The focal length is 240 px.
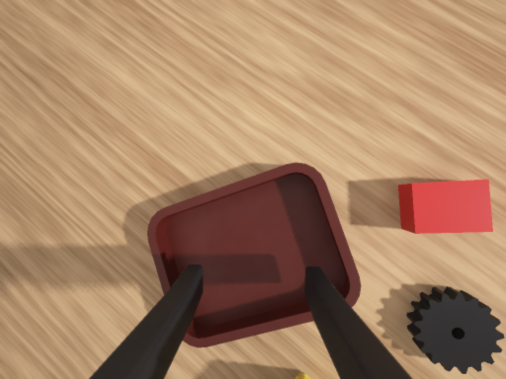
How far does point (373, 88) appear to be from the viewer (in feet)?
0.54

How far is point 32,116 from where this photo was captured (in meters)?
0.21

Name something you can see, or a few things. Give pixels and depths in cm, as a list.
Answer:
- gear (464, 338): 14.3 cm
- block (446, 206): 13.9 cm
- tray (254, 252): 17.4 cm

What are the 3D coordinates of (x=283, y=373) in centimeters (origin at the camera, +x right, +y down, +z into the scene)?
(2.1, 12.9, 17.2)

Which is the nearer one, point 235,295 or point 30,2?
point 235,295

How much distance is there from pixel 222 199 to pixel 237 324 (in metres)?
0.09

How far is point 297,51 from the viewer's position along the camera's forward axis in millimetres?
175

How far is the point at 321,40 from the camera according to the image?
6.77 inches

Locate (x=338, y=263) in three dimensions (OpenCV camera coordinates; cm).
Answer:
(5.7, 4.9, 16.4)

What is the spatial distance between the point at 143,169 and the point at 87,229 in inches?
2.77

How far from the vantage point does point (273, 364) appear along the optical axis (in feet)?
0.57

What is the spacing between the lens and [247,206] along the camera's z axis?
0.18 m

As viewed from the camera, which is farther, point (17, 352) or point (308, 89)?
point (17, 352)

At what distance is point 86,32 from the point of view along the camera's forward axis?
206 millimetres

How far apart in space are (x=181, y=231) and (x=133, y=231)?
0.04 metres

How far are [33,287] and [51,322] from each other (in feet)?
0.11

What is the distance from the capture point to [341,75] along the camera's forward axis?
16.9 cm
